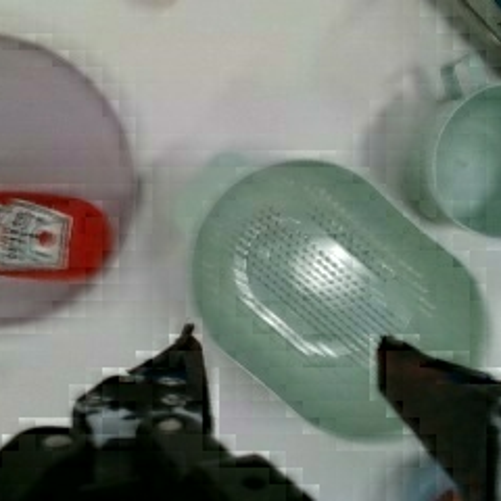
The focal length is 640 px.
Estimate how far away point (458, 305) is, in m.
0.52
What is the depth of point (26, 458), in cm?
9.9
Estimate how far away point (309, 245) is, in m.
0.53
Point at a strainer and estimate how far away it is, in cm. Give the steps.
Position in the image: (332, 293)
Opposite edges: (258, 379), (402, 213)
Apparent span = sqrt((402 - 258)^2 + (379 - 213)^2) = 220 px
Real span: about 17.6 cm
Depth = focal length * real span / apparent span = 640 * 17.6 / 220 = 51.2 cm
